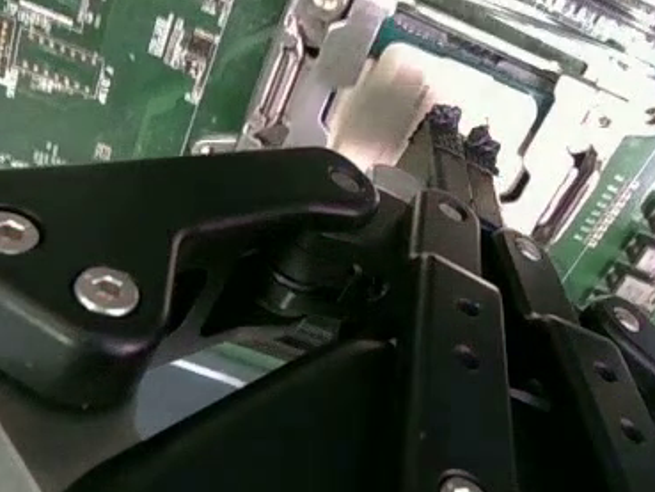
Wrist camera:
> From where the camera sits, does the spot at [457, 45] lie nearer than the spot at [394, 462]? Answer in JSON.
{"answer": false}
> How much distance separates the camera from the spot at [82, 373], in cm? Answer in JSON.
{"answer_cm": 7.1}
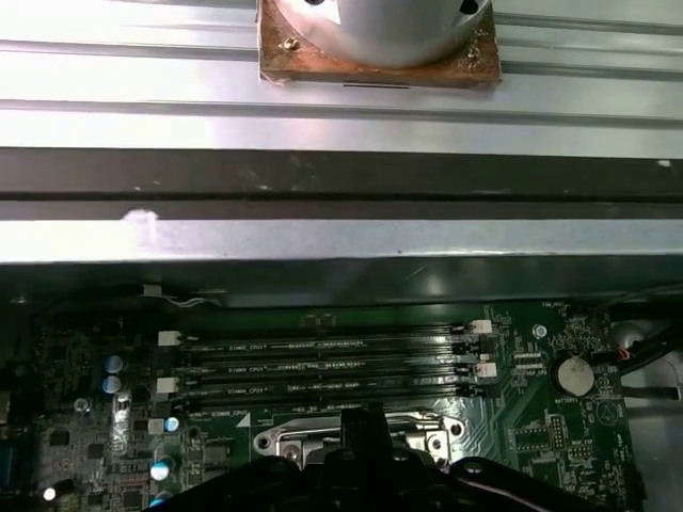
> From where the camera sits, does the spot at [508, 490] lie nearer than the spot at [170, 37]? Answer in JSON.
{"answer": true}
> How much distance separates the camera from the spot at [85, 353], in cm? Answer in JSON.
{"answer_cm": 19.8}
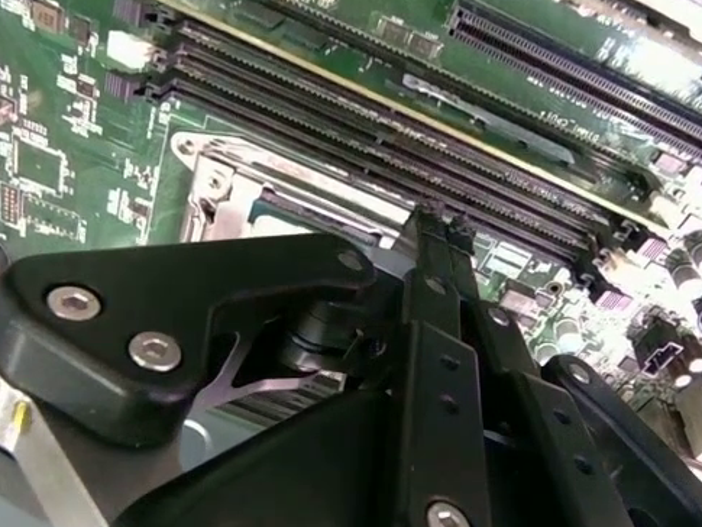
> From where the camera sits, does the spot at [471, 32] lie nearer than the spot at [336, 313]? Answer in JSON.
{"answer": false}
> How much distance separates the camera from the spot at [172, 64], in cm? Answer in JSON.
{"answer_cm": 16.0}
